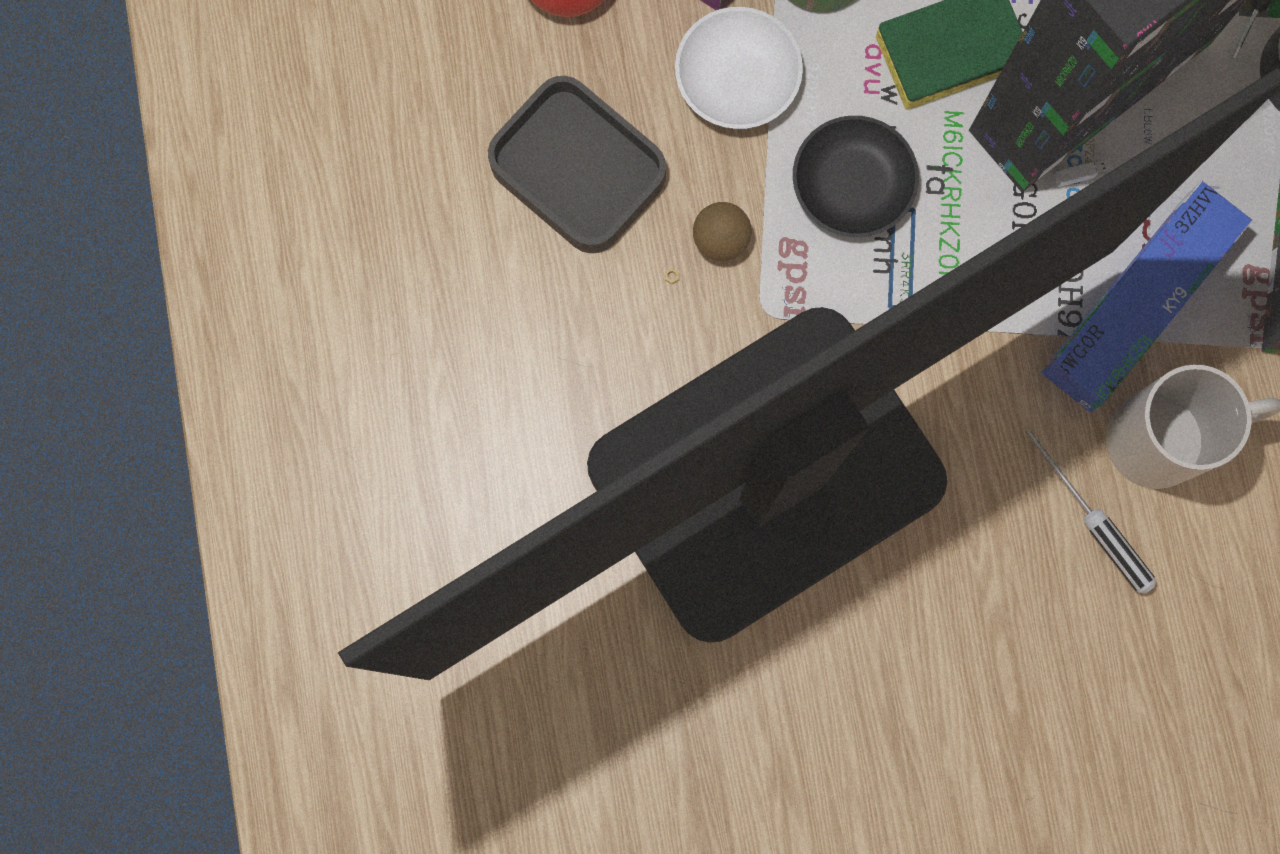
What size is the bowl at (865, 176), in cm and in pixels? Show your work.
True size ≈ 9.2 cm
Edges: (793, 170), (918, 182)
Size in the image = sqrt((918 - 793)^2 + (182 - 170)^2) = 126 px
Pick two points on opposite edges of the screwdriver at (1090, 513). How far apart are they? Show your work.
True size ≈ 14.0 cm
Edges: (1027, 431), (1149, 589)
Size in the image = sqrt((1149 - 1027)^2 + (589 - 431)^2) = 200 px
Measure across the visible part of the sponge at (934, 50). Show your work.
True size ≈ 10.2 cm
Edges: (888, 68), (1017, 21)
Size in the image = sqrt((1017 - 888)^2 + (68 - 21)^2) = 137 px
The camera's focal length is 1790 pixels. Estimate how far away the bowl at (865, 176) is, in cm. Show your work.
Depth = focal length * true size / size in the image = 1790 * 9.2 / 126 = 130.7 cm
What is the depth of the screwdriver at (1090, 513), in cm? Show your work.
Depth = focal length * true size / size in the image = 1790 * 14.0 / 200 = 125.3 cm
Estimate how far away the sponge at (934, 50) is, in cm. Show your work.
Depth = focal length * true size / size in the image = 1790 * 10.2 / 137 = 133.3 cm
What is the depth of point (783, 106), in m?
1.308
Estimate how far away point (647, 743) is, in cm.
126.2
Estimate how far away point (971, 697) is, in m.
1.267
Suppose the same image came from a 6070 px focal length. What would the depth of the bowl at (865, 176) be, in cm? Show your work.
Depth = focal length * true size / size in the image = 6070 * 9.2 / 126 = 443.2 cm
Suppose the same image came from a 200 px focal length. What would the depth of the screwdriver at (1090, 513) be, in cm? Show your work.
Depth = focal length * true size / size in the image = 200 * 14.0 / 200 = 14.0 cm
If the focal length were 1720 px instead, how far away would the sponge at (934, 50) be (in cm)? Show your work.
Depth = focal length * true size / size in the image = 1720 * 10.2 / 137 = 128.1 cm
